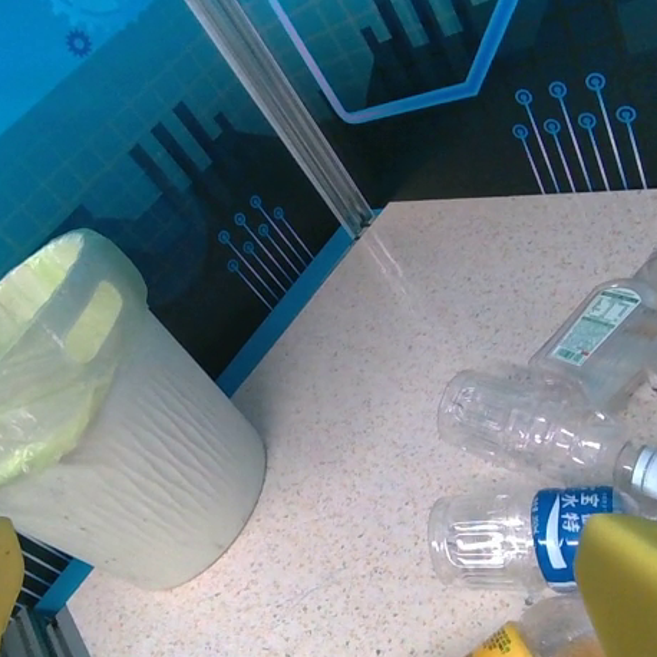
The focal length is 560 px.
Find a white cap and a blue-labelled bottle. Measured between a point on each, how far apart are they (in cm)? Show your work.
White cap: at (656, 469), depth ≈ 34.7 cm
Blue-labelled bottle: at (512, 538), depth ≈ 35.0 cm
Offset in the image plane ≈ 9.9 cm
Depth offset = 35.0 − 34.7 = 0.3 cm
Total distance = √(offset in the image plane² + depth offset²) = √(9.9² + 0.3²) = 9.9 cm
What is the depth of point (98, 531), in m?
0.49
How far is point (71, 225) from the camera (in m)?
0.68
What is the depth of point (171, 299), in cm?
76.7
